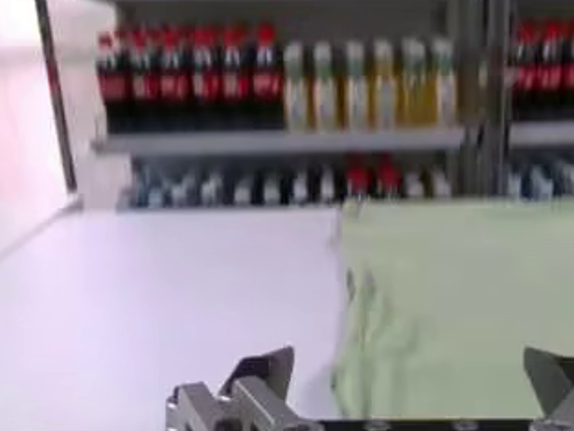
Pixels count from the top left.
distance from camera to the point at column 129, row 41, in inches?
Maybe 59.3 inches.

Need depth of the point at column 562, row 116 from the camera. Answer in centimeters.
Roughly 143.4 centimeters.

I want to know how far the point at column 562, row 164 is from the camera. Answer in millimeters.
Around 1563 millimeters.

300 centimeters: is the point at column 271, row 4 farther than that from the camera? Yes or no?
No.

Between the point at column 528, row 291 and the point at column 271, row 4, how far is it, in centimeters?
Just about 140.6 centimeters.

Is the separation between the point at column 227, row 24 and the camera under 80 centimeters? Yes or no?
No.

